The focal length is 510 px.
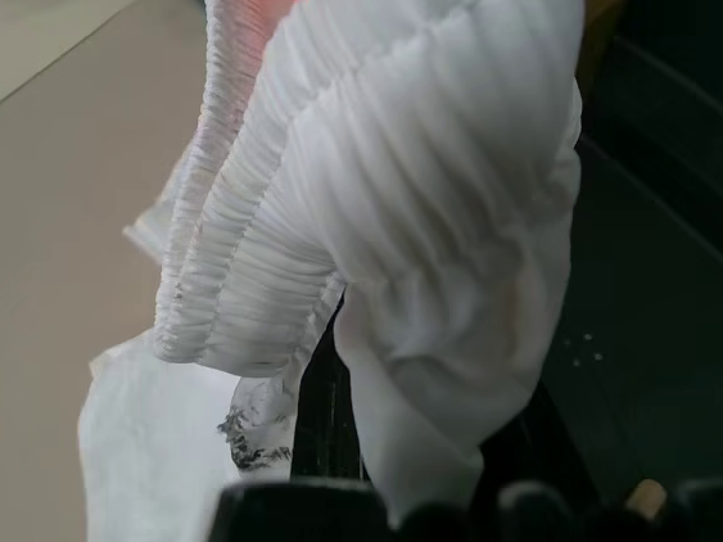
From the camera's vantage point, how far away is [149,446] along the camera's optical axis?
0.862 feet

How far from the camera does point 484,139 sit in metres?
0.098

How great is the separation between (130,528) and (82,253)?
0.176 meters

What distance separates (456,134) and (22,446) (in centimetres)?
29.9

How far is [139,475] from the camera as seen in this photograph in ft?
0.847

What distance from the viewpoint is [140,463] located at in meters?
0.260

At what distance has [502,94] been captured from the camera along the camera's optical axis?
9.5 centimetres

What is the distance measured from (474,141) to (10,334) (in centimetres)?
32.6

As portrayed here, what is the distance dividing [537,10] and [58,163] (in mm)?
389

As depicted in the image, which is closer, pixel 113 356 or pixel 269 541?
pixel 269 541

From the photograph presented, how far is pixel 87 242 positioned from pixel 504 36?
1.058ft

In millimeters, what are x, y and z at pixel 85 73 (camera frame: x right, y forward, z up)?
(-235, 425, 168)

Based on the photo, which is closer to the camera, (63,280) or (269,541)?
(269,541)

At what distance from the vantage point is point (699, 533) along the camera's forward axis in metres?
0.048

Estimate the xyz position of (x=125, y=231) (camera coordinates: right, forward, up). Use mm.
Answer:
(-157, 336, 26)

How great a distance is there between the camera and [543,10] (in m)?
0.089

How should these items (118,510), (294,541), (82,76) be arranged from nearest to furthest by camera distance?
(294,541), (118,510), (82,76)

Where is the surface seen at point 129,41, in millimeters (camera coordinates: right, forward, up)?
(-204, 438, 202)

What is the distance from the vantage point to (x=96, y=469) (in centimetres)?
26.5

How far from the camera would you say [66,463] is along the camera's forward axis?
0.270 m

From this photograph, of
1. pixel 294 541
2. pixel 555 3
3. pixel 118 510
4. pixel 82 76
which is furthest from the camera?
pixel 82 76

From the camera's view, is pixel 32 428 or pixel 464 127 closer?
pixel 464 127

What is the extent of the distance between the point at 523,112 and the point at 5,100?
477 millimetres
